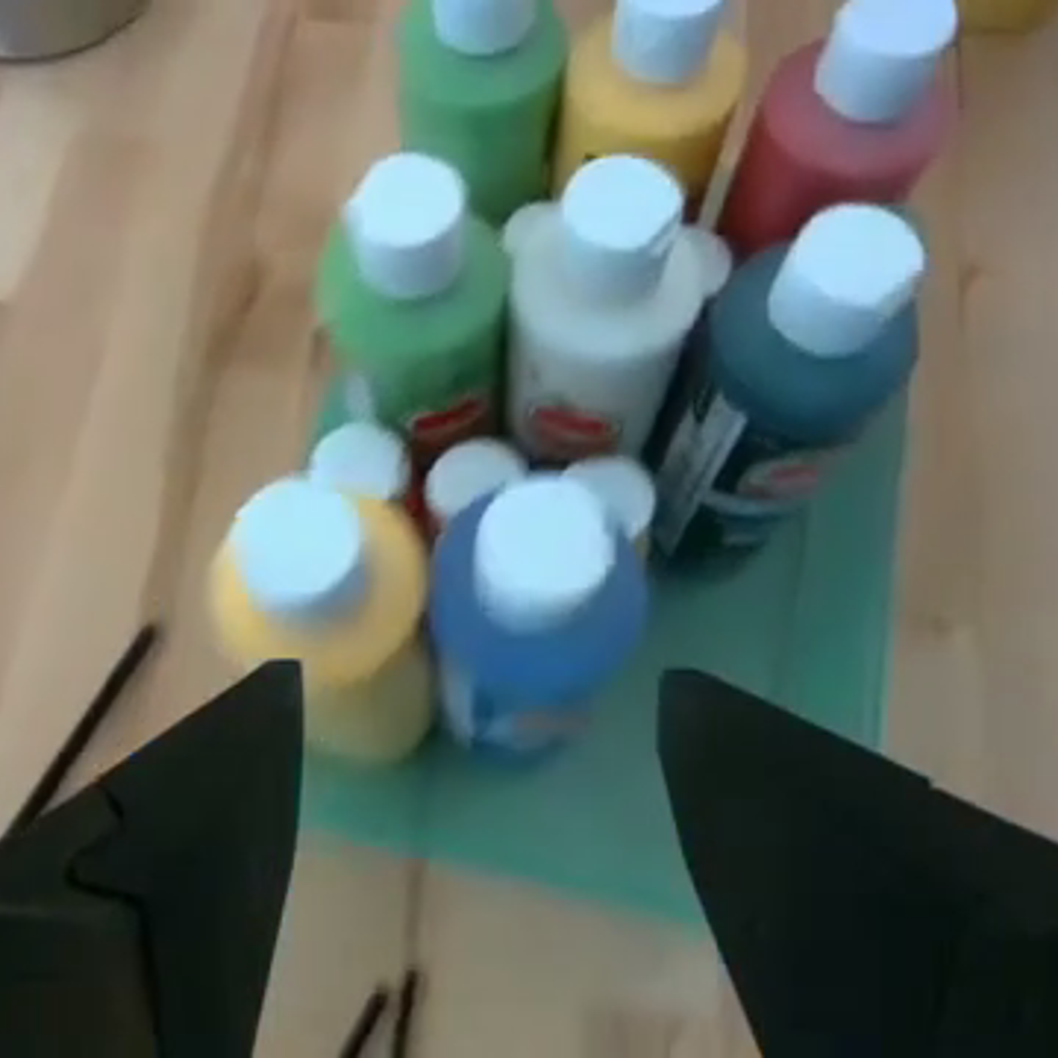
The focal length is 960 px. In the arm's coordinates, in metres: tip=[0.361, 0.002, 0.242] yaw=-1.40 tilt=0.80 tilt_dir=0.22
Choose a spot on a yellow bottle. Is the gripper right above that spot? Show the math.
Yellow bottle: pixel (324, 601)
Going straight down, the gripper lands at: (463, 896)
Offset right in the picture ≈ -0.028 m
Offset up in the picture ≈ 0.041 m
Picture right, in the arm's axes = (cos(yaw), sin(yaw)) = (cos(-1.40), sin(-1.40)) = (0.170, -0.985)
Picture up, in the arm's axes = (-sin(yaw), cos(yaw)) = (0.985, 0.170)
Move = offset right × picture right + offset up × picture up = -0.028 × (0.170, -0.985) + 0.041 × (0.985, 0.170) = (0.036, 0.035) m
New position = tip + move = (0.361, 0.002) + (0.036, 0.035) = (0.397, 0.037) m
Length of the move = √(0.036² + 0.035²) = 0.050 m
Lined up (within 0.02 m)? 0.050 ≥ 0.02, so no
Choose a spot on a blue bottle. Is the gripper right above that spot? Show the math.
Blue bottle: pixel (539, 601)
Going straight down, the gripper lands at: (463, 896)
Offset right in the picture ≈ 0.015 m
Offset up in the picture ≈ 0.039 m
Picture right, in the arm's axes = (cos(yaw), sin(yaw)) = (cos(-1.40), sin(-1.40)) = (0.170, -0.985)
Picture up, in the arm's axes = (-sin(yaw), cos(yaw)) = (0.985, 0.170)
Move = offset right × picture right + offset up × picture up = 0.015 × (0.170, -0.985) + 0.039 × (0.985, 0.170) = (0.041, -0.008) m
New position = tip + move = (0.361, 0.002) + (0.041, -0.008) = (0.402, -0.006) m
Length of the move = √(0.041² + (-0.008)²) = 0.042 m
Lined up (within 0.02 m)? 0.042 ≥ 0.02, so no
